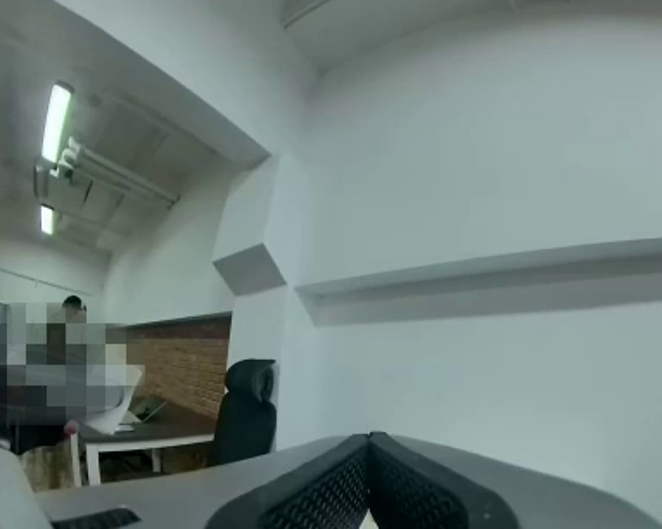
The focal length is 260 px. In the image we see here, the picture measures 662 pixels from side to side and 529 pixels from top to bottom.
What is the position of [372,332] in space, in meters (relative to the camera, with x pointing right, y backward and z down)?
(0.161, -0.991, 0.267)

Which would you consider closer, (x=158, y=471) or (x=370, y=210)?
(x=370, y=210)

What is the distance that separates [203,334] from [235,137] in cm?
130.0

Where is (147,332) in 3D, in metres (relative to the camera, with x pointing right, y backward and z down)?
(-1.962, -2.480, 0.654)

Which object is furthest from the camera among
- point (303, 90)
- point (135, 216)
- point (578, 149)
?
point (135, 216)

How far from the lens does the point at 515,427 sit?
0.57 m

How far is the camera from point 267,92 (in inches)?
51.72

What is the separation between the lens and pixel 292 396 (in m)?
0.97

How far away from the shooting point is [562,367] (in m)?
0.56

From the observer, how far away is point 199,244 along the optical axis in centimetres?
197.0

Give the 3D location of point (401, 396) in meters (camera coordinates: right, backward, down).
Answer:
(0.246, -0.829, 0.470)

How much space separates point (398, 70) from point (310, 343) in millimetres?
1465

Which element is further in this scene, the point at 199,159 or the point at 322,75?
the point at 199,159

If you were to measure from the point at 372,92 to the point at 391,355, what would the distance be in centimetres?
131.0

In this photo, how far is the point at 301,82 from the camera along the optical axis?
1575 mm

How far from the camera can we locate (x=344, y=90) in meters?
1.45

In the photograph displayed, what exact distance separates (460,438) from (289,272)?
2.980 feet

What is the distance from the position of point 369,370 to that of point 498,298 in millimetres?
549

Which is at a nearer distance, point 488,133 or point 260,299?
point 488,133

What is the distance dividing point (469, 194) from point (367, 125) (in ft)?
2.19

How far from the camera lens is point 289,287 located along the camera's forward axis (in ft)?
3.61

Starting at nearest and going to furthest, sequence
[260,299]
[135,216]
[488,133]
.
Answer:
[488,133] → [260,299] → [135,216]

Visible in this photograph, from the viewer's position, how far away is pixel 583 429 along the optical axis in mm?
450
